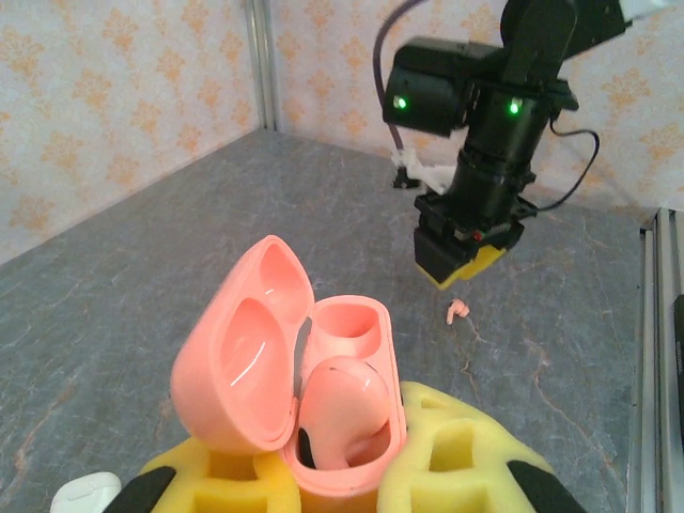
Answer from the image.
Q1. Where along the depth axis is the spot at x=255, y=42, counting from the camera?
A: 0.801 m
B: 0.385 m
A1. A: 0.801 m

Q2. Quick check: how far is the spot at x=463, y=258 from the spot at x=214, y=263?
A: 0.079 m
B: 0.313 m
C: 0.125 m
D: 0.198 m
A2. B: 0.313 m

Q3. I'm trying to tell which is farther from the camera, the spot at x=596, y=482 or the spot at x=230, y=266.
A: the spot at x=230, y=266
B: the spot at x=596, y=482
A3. A: the spot at x=230, y=266

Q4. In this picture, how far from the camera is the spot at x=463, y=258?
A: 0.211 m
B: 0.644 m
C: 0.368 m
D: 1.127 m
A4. C: 0.368 m

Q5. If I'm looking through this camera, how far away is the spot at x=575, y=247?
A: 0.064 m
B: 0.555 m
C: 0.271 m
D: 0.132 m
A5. B: 0.555 m

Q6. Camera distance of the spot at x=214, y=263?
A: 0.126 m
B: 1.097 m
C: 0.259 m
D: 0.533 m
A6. D: 0.533 m

